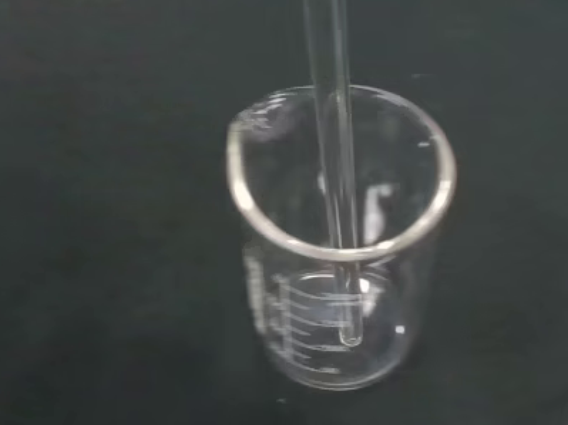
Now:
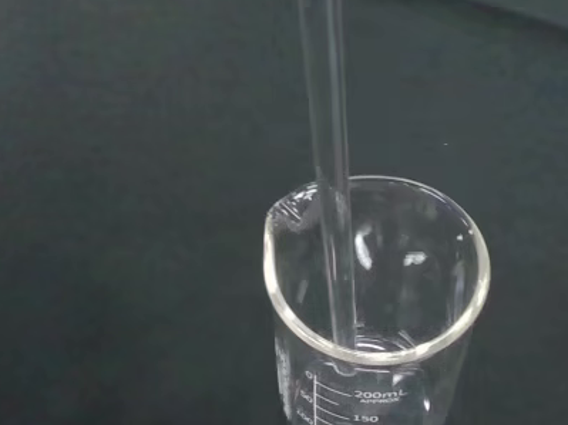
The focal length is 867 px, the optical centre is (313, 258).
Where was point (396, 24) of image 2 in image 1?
out of view
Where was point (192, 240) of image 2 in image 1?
[168, 168]
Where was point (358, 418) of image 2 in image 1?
[330, 324]
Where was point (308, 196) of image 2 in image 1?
[275, 106]
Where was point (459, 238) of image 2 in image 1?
[421, 145]
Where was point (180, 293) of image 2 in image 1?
[156, 218]
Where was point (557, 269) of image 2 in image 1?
[528, 194]
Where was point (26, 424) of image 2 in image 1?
[4, 342]
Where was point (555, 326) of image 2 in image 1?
[526, 248]
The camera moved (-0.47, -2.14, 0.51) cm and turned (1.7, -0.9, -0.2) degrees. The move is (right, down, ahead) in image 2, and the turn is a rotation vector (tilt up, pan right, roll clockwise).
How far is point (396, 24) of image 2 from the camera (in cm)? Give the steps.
Match in image 1: out of view, so can't triangulate
Estimated depth: about 47.0 cm
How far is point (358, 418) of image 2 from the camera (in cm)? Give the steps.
Match in image 1: (330, 324)
Lens distortion: small
Corrected for the turn = (330, 324) rotated by (-1.7, 0.9, 0.2) degrees = (343, 350)
Disparity in y = 350 - 418 = -68 px
Pixels from centre = 350 - 258 = 92 px
Depth = (focal length * move down - pixels from centre * move ahead) / disparity = (867 * (-2.14) - 92 * 0.51) / (-68) = (-1855.38 - 46.92) / (-68) = -1902.3 / (-68) = 28.0 cm
